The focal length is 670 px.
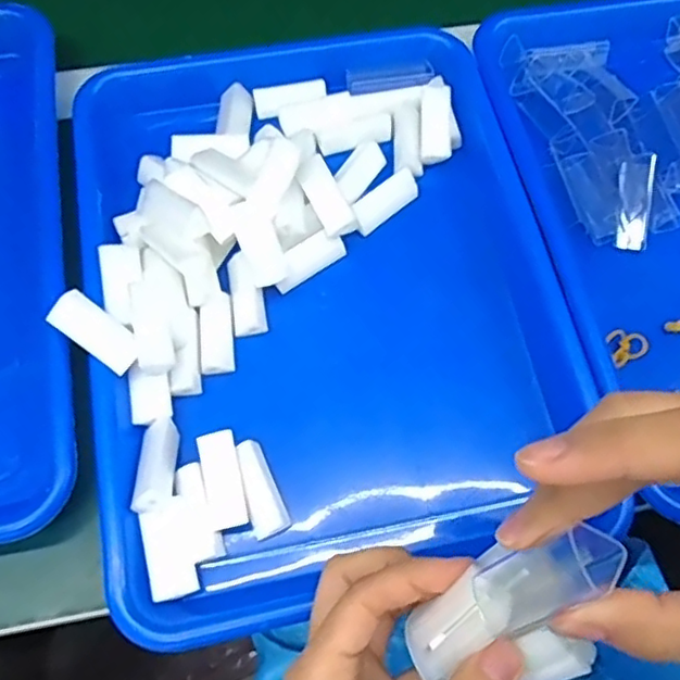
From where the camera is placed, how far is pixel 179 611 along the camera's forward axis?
0.999ft

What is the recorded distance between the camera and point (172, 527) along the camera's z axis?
1.045ft

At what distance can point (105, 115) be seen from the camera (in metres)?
0.40

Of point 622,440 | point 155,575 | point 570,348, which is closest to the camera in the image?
point 622,440

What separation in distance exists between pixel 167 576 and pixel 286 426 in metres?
0.10

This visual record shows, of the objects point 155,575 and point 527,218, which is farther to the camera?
point 527,218

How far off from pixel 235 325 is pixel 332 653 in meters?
0.19

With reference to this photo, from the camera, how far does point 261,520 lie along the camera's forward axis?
1.064 feet

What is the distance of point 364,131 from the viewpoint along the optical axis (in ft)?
1.37

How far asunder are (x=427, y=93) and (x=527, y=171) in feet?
0.26

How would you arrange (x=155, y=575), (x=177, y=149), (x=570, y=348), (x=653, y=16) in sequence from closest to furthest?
1. (x=155, y=575)
2. (x=570, y=348)
3. (x=177, y=149)
4. (x=653, y=16)

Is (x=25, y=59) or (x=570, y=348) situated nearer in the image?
(x=570, y=348)

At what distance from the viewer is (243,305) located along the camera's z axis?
1.213 feet

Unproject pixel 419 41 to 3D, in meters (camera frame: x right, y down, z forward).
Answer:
(0.051, -0.190, 0.428)

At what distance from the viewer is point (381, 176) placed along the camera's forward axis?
414 millimetres

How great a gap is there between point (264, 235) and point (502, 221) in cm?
13.5

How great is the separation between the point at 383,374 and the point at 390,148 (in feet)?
0.48

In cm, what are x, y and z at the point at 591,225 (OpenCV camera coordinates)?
(14.7, -6.7, 39.4)

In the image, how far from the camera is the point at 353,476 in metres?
0.36

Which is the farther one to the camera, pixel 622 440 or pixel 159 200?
pixel 159 200

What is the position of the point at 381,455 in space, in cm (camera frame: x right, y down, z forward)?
(2.3, 6.3, 36.7)

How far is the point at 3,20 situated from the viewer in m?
0.42

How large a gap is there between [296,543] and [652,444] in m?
0.21
